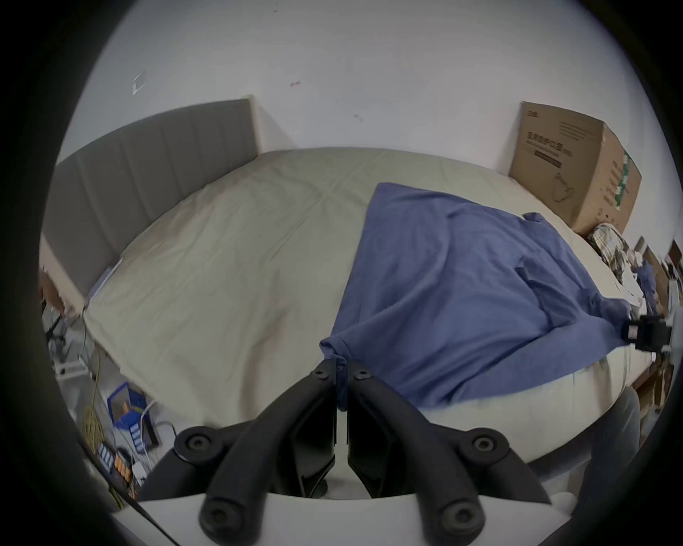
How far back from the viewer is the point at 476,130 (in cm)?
73.6

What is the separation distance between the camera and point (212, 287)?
0.242m

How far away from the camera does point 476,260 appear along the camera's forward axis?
25.9cm

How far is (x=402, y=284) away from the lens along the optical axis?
0.238 metres

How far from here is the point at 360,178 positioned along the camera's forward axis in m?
0.529

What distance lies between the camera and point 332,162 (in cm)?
66.5

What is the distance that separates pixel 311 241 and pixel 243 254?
111mm

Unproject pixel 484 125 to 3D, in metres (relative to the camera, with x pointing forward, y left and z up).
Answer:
(0.703, -0.762, 0.795)

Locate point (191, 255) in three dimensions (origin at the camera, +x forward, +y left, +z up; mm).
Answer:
(297, 271, 34)

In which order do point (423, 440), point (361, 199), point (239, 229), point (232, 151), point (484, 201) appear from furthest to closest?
point (232, 151)
point (484, 201)
point (361, 199)
point (239, 229)
point (423, 440)

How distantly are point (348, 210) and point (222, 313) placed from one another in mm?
287

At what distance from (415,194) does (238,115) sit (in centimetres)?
95.6

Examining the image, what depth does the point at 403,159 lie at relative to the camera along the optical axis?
74.7 cm

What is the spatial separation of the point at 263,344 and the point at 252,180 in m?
0.582

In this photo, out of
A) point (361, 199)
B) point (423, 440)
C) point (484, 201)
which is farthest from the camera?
point (484, 201)

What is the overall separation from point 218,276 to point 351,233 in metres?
0.217

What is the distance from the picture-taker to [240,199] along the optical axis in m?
0.457

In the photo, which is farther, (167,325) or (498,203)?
(498,203)

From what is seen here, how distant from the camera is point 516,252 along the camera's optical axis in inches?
10.93

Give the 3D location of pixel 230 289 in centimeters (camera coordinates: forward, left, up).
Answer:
(24.0, 14.7, -2.0)

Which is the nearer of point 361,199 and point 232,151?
point 361,199

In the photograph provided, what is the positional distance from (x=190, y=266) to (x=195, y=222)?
0.600ft

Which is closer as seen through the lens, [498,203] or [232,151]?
[498,203]
